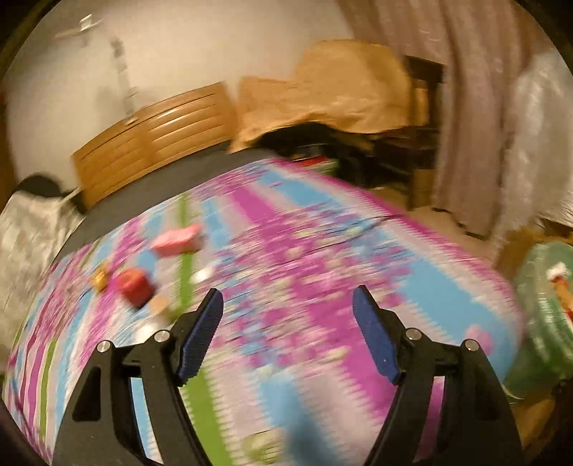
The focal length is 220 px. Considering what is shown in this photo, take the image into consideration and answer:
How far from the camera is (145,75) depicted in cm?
113.7

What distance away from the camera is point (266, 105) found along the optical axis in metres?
1.24

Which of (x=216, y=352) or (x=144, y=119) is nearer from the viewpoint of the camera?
(x=216, y=352)

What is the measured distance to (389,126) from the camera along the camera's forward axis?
1.14 metres

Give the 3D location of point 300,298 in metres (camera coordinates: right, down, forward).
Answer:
(0.017, 0.086, 0.297)

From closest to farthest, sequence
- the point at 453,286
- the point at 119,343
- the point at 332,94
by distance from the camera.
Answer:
the point at 453,286 → the point at 119,343 → the point at 332,94

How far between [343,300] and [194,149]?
1.73 meters

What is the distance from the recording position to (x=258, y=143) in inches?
48.22

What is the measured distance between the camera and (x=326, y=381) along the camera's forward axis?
0.19 metres

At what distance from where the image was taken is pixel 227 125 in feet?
5.23

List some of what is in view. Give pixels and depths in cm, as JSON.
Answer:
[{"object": "blurred red box", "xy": [134, 289], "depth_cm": 33.4}]

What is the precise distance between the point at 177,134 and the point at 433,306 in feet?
6.15

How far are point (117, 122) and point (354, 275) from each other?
201.0 cm

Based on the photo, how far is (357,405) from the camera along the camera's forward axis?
16.3cm

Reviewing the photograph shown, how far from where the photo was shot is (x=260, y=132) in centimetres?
112.1

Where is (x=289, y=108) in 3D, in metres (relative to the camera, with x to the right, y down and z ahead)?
(0.004, -0.829, 1.241)

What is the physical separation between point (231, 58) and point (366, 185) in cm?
158.0

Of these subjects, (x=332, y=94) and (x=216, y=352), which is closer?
(x=216, y=352)
